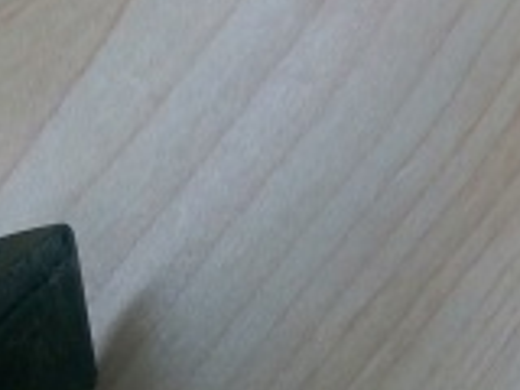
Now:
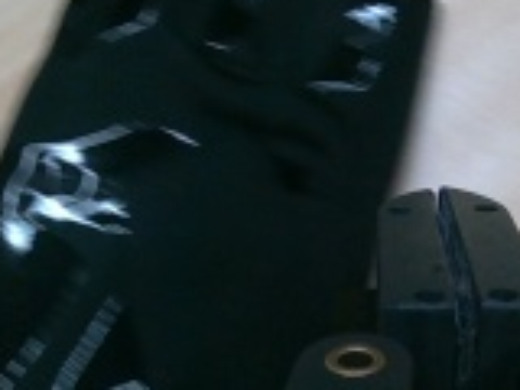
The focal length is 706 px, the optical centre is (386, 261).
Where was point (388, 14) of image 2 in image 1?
out of view
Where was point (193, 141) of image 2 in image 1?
out of view
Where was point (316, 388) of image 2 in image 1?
on the gripper
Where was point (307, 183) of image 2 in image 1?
out of view
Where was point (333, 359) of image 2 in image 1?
on the gripper
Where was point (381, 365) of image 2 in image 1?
on the gripper
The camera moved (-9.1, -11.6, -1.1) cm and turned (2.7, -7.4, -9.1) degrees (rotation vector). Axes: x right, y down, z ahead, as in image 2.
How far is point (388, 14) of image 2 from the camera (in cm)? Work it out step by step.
In image 1: out of view, so can't triangulate
Estimated depth ≈ 17.8 cm
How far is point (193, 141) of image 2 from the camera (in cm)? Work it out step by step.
In image 1: out of view, so can't triangulate
Estimated depth ≈ 16.2 cm
